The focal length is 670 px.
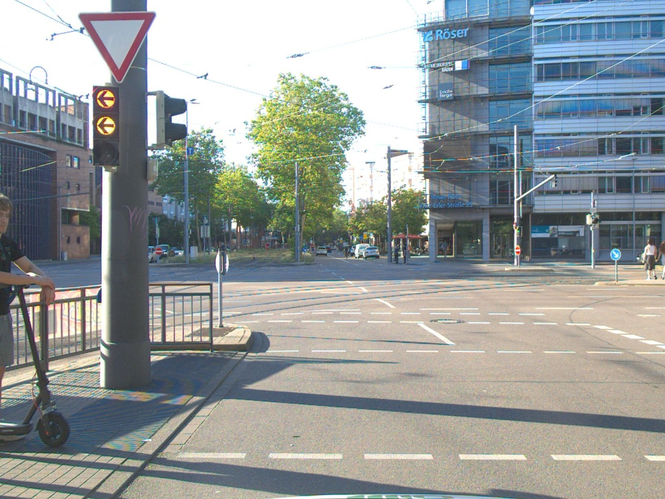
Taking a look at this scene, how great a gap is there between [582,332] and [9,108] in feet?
253

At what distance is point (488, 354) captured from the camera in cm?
962

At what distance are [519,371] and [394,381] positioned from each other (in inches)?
66.9

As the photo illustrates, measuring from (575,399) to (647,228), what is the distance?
58675mm

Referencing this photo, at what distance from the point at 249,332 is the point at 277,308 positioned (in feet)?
20.2

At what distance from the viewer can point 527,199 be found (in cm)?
6017

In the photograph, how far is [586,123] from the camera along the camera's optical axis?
58.7m

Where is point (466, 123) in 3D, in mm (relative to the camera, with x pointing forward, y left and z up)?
(62984, -12650, 11397)

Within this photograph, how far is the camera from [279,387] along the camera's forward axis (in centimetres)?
756

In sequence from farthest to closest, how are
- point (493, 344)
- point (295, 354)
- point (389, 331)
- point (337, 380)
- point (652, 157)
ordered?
1. point (652, 157)
2. point (389, 331)
3. point (493, 344)
4. point (295, 354)
5. point (337, 380)

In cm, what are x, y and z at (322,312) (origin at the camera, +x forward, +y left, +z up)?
(1604, 23, -143)

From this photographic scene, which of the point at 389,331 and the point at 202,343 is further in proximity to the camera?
the point at 389,331

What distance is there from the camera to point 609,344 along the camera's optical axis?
10.7m

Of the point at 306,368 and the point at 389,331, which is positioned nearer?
the point at 306,368

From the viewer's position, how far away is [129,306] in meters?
7.40

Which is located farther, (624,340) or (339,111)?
(339,111)

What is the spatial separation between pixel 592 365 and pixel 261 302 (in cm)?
1193

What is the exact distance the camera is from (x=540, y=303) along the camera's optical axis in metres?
17.9

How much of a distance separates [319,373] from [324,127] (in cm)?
5790

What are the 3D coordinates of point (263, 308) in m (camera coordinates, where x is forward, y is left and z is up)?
(17.57, 1.79, -1.47)

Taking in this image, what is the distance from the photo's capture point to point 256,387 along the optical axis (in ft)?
24.6

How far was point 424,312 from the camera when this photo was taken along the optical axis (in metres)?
15.9

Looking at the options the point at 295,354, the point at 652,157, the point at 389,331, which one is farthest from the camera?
the point at 652,157
